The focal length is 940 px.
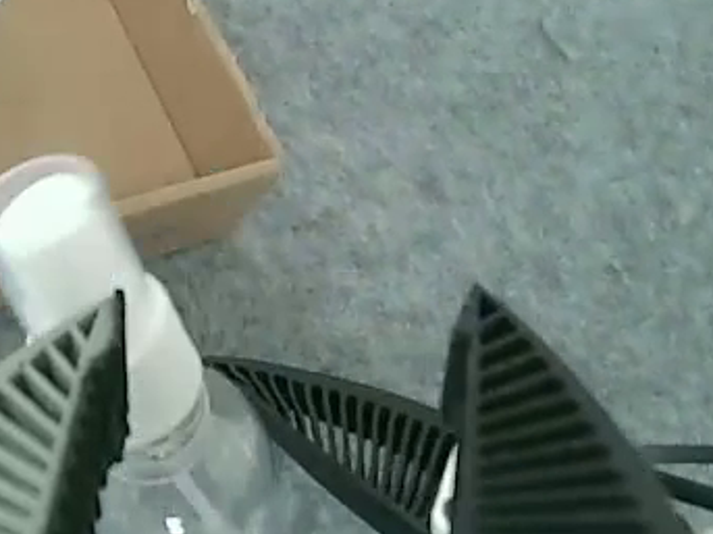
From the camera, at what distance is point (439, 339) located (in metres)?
0.370

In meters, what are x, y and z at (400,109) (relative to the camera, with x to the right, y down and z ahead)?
(0.019, -0.069, 0.414)

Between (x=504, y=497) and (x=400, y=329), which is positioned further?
(x=400, y=329)

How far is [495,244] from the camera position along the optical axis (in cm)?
40.4

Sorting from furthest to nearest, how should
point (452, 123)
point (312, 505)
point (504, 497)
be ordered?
point (452, 123), point (312, 505), point (504, 497)

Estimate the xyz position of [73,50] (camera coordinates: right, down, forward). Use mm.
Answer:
(-109, -84, 351)

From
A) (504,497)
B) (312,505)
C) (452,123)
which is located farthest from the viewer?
(452,123)

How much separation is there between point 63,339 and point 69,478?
0.083ft

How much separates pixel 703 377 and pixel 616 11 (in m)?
0.207

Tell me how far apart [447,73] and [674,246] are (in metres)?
0.131

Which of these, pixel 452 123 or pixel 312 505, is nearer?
pixel 312 505

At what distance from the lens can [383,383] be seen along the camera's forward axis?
0.350 m

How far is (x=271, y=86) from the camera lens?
38.6 cm

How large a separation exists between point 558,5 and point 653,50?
0.059m

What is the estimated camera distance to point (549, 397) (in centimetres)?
10.5

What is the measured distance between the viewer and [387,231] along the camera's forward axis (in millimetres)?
381

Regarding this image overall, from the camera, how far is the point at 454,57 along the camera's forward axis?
0.445 meters

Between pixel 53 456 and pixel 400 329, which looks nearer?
pixel 53 456

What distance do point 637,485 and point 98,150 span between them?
27.8 centimetres

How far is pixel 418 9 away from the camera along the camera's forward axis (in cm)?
45.0

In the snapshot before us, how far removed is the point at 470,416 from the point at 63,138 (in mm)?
265

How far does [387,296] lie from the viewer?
36.8 centimetres

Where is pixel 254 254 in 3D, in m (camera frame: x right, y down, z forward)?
(-0.038, -0.005, 0.348)
